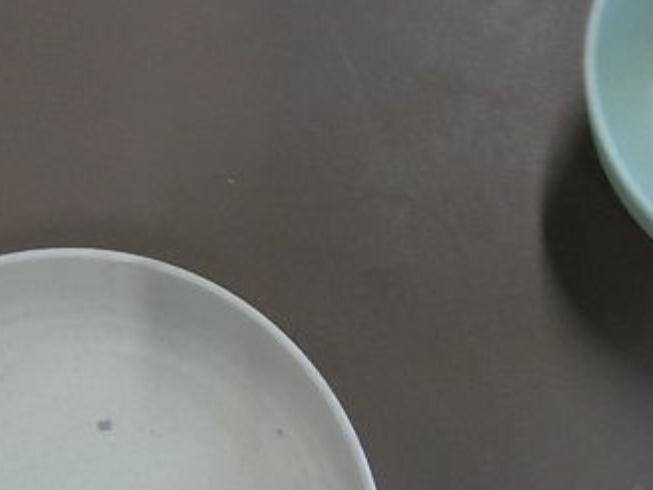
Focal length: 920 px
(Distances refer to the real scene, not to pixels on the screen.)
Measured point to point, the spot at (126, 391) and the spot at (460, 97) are 143 mm apart.
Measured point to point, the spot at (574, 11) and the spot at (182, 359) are 172 mm apart.
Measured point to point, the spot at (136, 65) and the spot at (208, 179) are 49 mm apart.
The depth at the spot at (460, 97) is 305 mm.
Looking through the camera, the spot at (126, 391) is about 293 mm away.
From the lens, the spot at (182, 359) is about 291 mm away.
